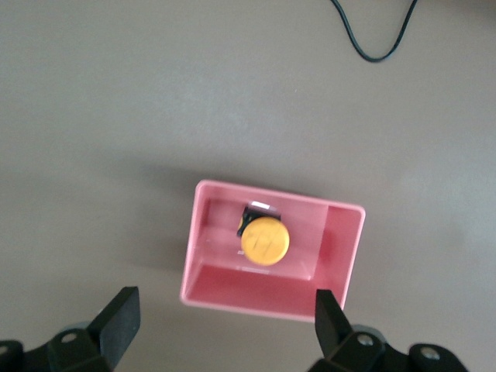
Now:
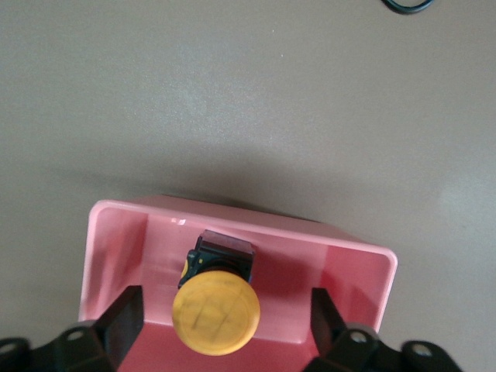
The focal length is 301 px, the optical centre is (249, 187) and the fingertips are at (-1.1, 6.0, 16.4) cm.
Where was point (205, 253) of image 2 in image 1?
[253, 212]
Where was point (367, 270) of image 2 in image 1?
[348, 222]
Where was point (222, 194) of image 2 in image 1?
[258, 180]
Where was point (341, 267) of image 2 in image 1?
[333, 222]
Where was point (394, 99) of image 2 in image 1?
[368, 117]
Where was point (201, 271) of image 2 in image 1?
[254, 219]
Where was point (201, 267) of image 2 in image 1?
[251, 221]
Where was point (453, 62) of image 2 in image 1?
[407, 93]
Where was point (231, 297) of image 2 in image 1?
[274, 231]
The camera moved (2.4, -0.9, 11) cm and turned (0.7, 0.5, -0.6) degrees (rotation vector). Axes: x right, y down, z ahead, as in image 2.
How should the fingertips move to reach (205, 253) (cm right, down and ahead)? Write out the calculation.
In image 1: (253, 212)
Lens distortion: small
Without the rotation = (253, 212) rotated by (-0.7, -0.5, 0.6) degrees = (250, 216)
Disparity in x = 250 - 205 = 45 px
Pixels from centre = 250 - 249 = 1 px
Depth = (focal length × move right - pixels from centre × move ahead) / disparity = (301 × 2.4 - 1 × 11) / 45 = (722.4 - 11) / 45 = 711.4 / 45 = 15.8 cm
Right of the camera = (x - centre x) × depth / focal length = (205 - 249) × 15.8 / 301 = -2.3 cm
Down from the camera = (y - centre y) × depth / focal length = (253 - 187) × 15.8 / 301 = 3.5 cm
Offset = (right, down, depth) - fingertips = (-2.3, 3.5, 15.8) - (-1.1, 6.0, 16.4) = (-1.2, -2.5, -0.6) cm
Is that point where the fingertips would close? no
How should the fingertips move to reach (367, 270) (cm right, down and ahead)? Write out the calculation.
In image 1: (348, 222)
Lens distortion: small
Without the rotation = (348, 222) rotated by (-0.7, -0.5, 0.6) degrees = (345, 227)
Disparity in y = 227 - 270 = -43 px
Pixels from centre = 227 - 187 = 40 px
Depth = (focal length × move down - pixels from centre × move ahead) / disparity = (301 × (-0.9) - 40 × 11) / (-43) = (-270.9 - 440) / (-43) = -710.9 / (-43) = 16.5 cm
Right of the camera = (x - centre x) × depth / focal length = (367 - 249) × 16.5 / 301 = 6.5 cm
Down from the camera = (y - centre y) × depth / focal length = (270 - 187) × 16.5 / 301 = 4.5 cm
Offset = (right, down, depth) - fingertips = (6.5, 4.5, 16.5) - (-1.1, 6.0, 16.4) = (7.6, -1.5, 0.1) cm
Is that point where the fingertips would close? no
